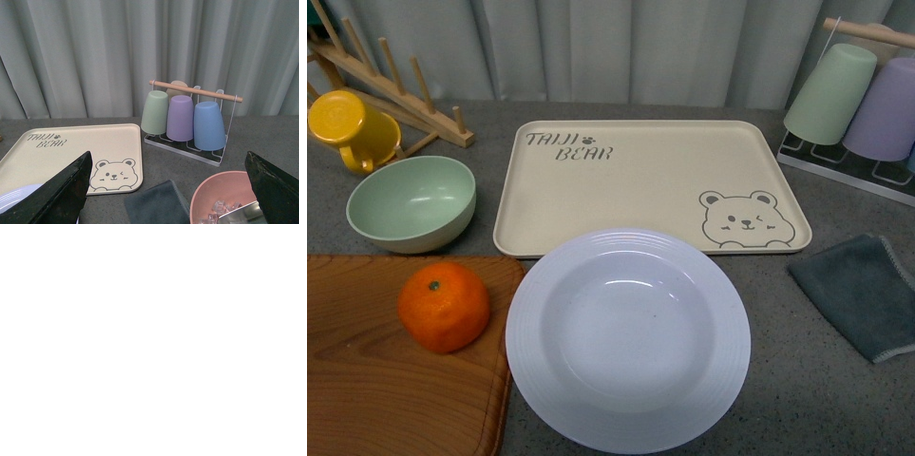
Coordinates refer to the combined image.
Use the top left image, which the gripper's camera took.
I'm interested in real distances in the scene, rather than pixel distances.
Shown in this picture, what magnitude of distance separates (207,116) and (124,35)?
0.360 metres

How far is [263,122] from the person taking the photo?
67.8cm

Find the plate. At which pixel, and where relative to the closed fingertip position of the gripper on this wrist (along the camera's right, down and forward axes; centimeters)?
(21, 193), offset (-27.9, 14.5, 28.7)

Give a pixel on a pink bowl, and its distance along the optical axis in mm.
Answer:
(224, 198), 358 mm

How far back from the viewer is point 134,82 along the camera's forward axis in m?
0.675

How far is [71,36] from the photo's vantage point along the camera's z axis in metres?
0.574

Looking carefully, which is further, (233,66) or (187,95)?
(233,66)

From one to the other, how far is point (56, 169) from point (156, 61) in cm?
43.8

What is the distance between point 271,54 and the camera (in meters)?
0.629

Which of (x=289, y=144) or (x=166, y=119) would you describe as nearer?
(x=166, y=119)

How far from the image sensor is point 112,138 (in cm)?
60.0

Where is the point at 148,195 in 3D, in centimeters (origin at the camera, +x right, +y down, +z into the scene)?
(-0.3, 17.5, 39.9)

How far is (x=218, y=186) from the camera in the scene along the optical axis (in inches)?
13.71

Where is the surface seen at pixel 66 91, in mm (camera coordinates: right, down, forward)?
(-288, -78, 642)

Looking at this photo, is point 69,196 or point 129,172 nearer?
point 69,196

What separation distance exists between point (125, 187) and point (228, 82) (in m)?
0.536

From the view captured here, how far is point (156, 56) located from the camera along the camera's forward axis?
607 millimetres

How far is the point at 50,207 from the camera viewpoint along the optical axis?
0.214 ft

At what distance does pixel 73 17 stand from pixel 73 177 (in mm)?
601
